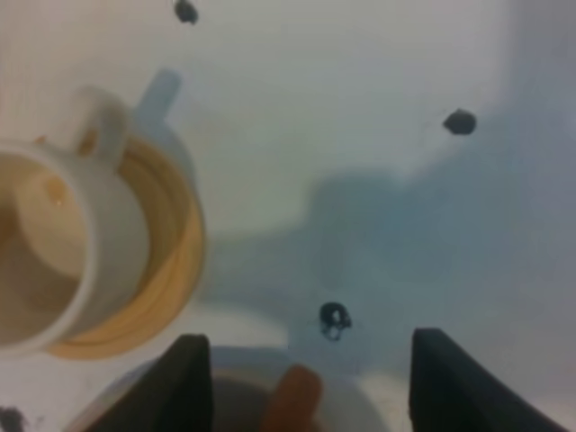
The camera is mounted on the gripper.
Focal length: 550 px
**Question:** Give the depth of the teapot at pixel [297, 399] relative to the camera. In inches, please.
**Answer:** Roughly 6.4 inches.

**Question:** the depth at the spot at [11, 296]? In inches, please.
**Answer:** Maybe 6.4 inches.

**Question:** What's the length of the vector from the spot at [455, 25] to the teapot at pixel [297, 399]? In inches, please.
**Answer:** That's roughly 4.7 inches.

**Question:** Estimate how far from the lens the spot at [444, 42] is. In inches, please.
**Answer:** I'd estimate 6.5 inches.

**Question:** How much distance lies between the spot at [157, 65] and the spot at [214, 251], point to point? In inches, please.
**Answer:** Estimated: 2.4 inches.

